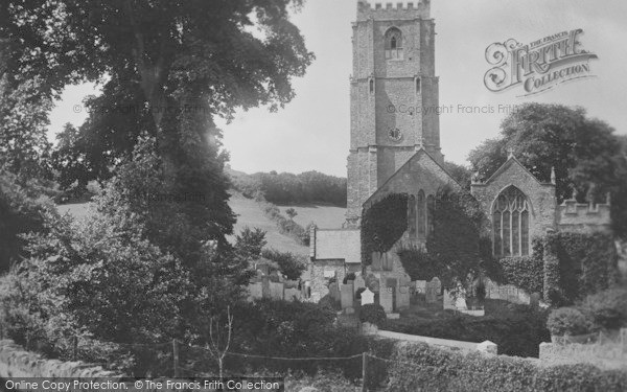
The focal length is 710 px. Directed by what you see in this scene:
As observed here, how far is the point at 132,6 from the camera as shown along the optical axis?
2469 centimetres

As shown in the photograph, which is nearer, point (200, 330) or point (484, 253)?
point (200, 330)

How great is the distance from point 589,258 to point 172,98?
17330mm

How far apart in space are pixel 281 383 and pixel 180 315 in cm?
675

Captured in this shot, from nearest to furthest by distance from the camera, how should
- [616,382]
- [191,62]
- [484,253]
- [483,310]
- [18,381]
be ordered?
[616,382], [18,381], [191,62], [483,310], [484,253]

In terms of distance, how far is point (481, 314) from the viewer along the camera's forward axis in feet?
90.9

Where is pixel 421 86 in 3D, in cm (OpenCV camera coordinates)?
(805, -817, 5281)

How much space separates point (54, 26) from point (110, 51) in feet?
7.16

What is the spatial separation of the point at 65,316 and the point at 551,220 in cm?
2076

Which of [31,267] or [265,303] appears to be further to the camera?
[265,303]

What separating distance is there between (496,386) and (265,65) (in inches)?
529

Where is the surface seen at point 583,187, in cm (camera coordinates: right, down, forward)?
(371, -11, 974)

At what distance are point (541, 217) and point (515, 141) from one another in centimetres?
413

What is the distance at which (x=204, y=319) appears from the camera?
67.6ft

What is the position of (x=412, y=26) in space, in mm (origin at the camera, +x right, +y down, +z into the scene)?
(7388, -12665, 53094)

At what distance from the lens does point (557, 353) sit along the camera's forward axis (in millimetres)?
14953

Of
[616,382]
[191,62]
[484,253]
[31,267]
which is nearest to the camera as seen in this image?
[616,382]

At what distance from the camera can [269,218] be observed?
6581 centimetres

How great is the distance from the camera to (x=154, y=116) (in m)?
25.0

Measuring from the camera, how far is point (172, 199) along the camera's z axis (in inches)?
909

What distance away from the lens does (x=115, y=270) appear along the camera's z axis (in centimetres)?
1884

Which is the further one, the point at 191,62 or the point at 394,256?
the point at 394,256

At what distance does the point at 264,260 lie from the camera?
42.9 meters
